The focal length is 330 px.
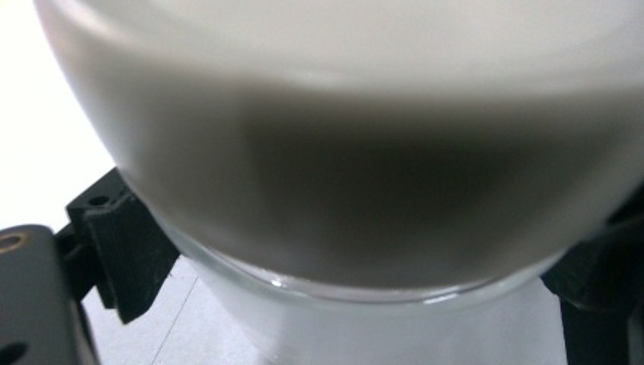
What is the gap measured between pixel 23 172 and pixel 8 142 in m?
0.03

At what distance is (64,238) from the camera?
0.07 m

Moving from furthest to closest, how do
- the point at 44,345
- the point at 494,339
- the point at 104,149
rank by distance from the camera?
1. the point at 104,149
2. the point at 494,339
3. the point at 44,345

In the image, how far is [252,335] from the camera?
16.6cm

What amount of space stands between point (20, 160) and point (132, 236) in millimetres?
220

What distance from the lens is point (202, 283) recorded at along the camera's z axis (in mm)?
183

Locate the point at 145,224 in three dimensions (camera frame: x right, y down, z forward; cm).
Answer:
(-4.1, 0.9, 7.5)

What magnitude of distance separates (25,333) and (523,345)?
20.8 centimetres

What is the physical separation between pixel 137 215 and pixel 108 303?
21 mm

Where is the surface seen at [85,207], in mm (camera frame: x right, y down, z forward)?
(-49, 5, 68)

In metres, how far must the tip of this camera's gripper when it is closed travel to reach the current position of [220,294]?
0.11

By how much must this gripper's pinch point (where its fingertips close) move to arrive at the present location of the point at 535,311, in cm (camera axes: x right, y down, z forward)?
(11.7, 7.8, 7.8)

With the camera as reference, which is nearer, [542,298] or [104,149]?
[542,298]

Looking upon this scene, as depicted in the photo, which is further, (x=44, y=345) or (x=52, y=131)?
(x=52, y=131)

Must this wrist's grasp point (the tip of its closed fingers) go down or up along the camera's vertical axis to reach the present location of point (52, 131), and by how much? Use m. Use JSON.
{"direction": "up", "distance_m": 0.032}

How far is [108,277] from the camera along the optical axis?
0.07m

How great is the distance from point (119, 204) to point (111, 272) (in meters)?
0.01

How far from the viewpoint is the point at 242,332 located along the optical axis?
17.0cm

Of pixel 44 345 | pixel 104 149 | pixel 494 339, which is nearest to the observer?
pixel 44 345

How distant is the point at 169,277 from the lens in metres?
0.18

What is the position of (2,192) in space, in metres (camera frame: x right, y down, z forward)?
(-0.200, 0.006, 0.205)

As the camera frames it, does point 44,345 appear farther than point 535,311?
No

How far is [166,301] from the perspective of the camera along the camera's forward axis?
17.6 centimetres

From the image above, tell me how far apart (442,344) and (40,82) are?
0.34 metres

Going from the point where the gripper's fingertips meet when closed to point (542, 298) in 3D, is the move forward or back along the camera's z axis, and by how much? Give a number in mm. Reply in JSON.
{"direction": "forward", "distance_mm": 83}

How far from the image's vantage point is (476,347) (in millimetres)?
173

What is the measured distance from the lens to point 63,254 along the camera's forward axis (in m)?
0.07
